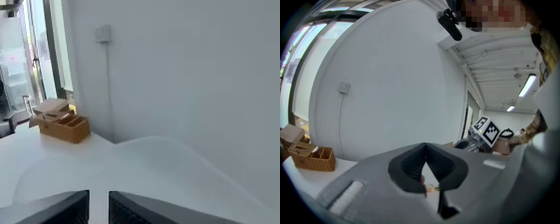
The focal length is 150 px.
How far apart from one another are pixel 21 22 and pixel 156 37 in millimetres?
3592

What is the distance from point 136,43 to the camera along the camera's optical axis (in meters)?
0.67

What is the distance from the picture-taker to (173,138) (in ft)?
2.32

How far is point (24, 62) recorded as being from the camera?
2720 mm

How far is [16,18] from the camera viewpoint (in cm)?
230.8

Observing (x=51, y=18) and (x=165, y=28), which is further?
(x=51, y=18)

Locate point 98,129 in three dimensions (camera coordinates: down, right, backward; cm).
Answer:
(13.0, -29.2, -105.9)

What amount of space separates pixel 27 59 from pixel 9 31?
2.535 ft

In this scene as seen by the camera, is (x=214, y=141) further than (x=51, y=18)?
No

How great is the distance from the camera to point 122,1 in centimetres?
62.6

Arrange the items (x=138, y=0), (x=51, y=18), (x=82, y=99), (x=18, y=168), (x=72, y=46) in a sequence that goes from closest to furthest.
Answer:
1. (x=18, y=168)
2. (x=138, y=0)
3. (x=72, y=46)
4. (x=82, y=99)
5. (x=51, y=18)

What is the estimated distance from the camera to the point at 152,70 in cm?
66.4

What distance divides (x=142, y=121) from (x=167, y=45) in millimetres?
386

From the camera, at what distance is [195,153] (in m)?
0.66

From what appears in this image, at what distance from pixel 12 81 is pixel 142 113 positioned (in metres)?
3.54

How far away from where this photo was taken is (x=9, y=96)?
269.0 cm

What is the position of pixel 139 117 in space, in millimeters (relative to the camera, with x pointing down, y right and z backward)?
(26, -4, -796)

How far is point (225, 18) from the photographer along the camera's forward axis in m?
0.44

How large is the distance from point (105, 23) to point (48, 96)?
231.1cm

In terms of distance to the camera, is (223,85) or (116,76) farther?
(116,76)

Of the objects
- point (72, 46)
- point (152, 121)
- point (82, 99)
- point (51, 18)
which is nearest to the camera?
point (152, 121)

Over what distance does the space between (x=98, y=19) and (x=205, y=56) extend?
58.4cm

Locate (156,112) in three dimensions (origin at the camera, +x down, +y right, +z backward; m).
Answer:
(0.000, 0.079, -0.718)
